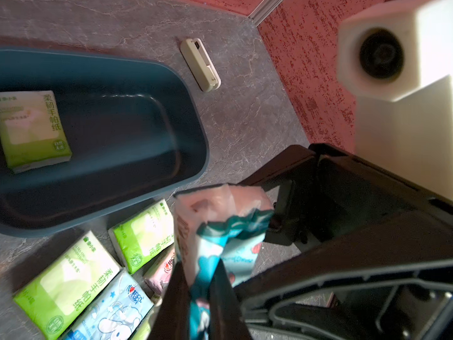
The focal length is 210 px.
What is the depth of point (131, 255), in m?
0.23
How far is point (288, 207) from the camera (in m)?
0.14
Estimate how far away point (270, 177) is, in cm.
12.7
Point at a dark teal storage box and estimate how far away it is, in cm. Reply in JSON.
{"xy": [135, 133], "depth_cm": 30.8}
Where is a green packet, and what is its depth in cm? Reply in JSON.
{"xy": [57, 295], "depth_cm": 18.7}
